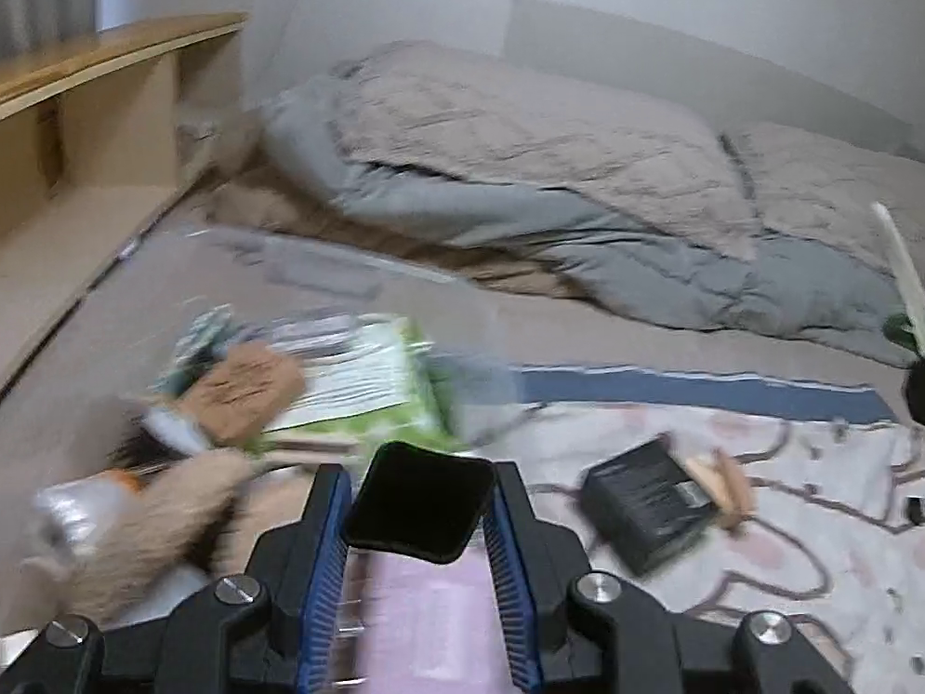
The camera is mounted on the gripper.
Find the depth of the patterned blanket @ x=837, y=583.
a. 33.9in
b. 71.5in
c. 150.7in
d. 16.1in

d.

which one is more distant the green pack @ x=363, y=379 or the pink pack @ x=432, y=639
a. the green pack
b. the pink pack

a.

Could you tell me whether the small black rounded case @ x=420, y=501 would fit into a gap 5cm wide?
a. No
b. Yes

b.

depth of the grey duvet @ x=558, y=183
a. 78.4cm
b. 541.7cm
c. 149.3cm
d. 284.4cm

a.

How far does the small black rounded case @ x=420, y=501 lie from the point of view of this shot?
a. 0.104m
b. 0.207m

a.

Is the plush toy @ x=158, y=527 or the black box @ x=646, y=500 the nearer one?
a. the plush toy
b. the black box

a.

